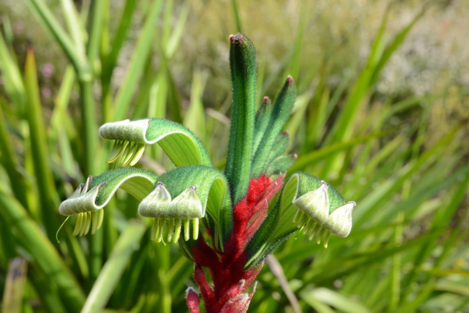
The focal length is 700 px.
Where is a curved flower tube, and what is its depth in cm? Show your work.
Location: (152, 135)
Endpoints: (99, 134), (204, 148)
Size in pixels = √((204 - 99)² + (148 - 134)²) = 106 px
Physical size ≈ 3.9 cm
Depth = focal length × physical size / size in pixels = 700 × 3.9 / 106 = 25.8 cm
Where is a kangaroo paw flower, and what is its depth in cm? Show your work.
Location: (102, 195)
Endpoints: (62, 215), (147, 171)
Size in pixels = √((147 - 62)² + (215 - 171)²) = 96 px
Physical size ≈ 3.5 cm
Depth = focal length × physical size / size in pixels = 700 × 3.5 / 96 = 25.5 cm
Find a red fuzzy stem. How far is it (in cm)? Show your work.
Location: (234, 253)
Endpoints: (209, 312), (266, 176)
Size in pixels = √((266 - 209)² + (312 - 176)²) = 147 px
Physical size ≈ 5.7 cm
Depth = focal length × physical size / size in pixels = 700 × 5.7 / 147 = 27.1 cm
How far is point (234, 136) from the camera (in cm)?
27.3
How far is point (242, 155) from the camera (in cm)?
26.9
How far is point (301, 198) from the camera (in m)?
0.240
